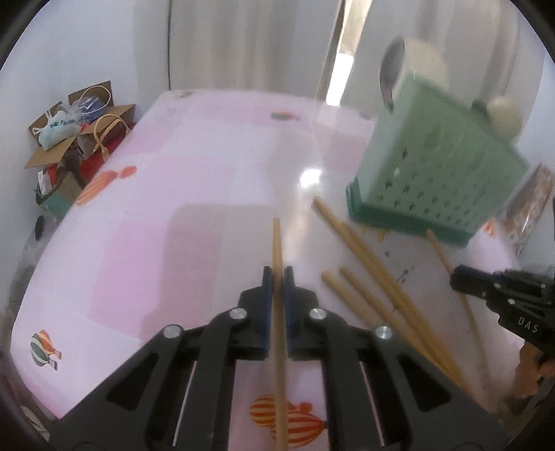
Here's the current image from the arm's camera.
### Could you tell me how far apart pixel (209, 69) and pixel (413, 313) really are? Roughly is fine. Don't use digits.
one hundred twenty centimetres

### Can you estimate how far pixel (146, 125) is from pixel (184, 119)? Roughly is fine. Don't use digits.
seven centimetres

### What distance is pixel (184, 119) from the camera at? Roughly is fine. Don't use digits.
twenty-eight centimetres

